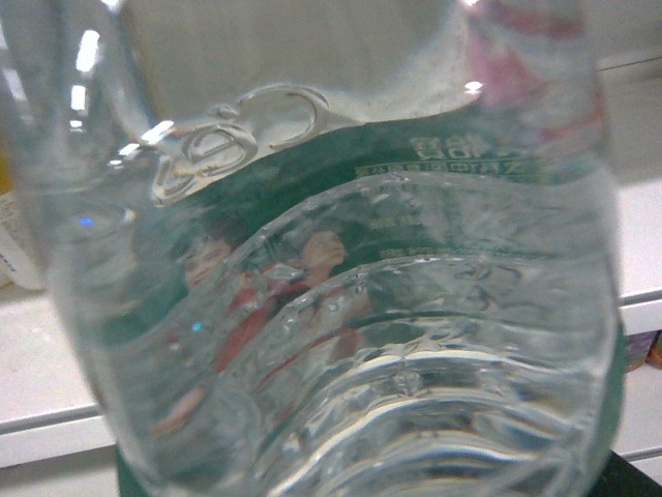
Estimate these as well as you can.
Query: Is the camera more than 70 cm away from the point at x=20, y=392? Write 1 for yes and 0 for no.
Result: 0
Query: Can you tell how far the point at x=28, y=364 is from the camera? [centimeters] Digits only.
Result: 33.2
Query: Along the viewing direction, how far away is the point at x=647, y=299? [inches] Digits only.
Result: 11.2
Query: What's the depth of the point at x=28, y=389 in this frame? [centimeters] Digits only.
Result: 31.3
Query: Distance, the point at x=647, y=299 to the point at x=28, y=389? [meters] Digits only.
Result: 0.456
